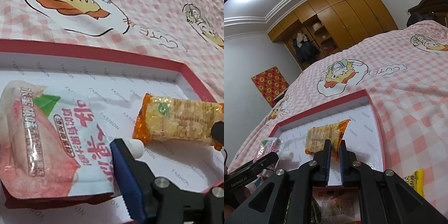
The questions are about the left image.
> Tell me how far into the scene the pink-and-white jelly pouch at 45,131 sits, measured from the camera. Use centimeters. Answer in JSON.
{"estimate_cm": 9.7}
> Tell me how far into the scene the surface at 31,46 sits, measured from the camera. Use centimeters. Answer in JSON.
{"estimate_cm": 19.3}
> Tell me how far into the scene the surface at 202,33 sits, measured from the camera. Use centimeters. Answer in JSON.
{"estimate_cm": 66.3}
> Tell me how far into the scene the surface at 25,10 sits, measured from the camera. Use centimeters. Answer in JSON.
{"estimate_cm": 32.8}
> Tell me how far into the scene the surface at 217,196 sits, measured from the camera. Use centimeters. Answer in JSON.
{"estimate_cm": 7.5}
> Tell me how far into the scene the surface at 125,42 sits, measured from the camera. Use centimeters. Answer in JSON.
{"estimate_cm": 35.5}
